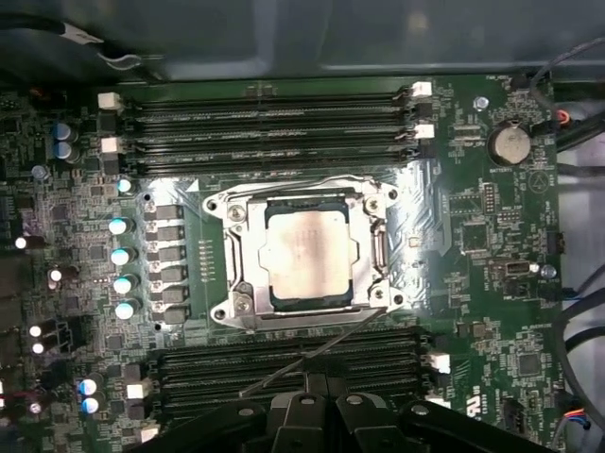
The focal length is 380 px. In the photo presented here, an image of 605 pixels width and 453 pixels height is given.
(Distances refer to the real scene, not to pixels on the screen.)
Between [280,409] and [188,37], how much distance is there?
0.147 metres

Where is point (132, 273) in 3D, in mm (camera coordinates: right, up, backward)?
(-86, -21, -190)

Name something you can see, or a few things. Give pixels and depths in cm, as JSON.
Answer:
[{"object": "socket", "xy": [300, 255], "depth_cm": 18.9}]

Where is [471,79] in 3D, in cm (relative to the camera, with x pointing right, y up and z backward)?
(9.2, 8.3, -20.3)

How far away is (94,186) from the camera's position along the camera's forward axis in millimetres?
187

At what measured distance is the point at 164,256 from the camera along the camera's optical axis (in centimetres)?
18.4

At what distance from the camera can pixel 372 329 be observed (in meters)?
0.202

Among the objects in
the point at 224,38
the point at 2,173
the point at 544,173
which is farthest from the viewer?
the point at 544,173

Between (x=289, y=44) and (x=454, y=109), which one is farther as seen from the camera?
(x=454, y=109)

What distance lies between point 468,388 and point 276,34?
207 mm

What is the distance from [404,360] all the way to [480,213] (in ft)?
0.299

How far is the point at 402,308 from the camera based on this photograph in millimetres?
203

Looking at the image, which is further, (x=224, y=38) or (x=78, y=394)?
(x=78, y=394)

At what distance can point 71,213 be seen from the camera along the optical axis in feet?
0.611

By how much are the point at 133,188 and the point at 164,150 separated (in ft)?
0.081

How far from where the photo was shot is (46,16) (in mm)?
133

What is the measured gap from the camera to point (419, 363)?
0.649 ft

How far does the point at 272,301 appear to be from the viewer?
0.192m
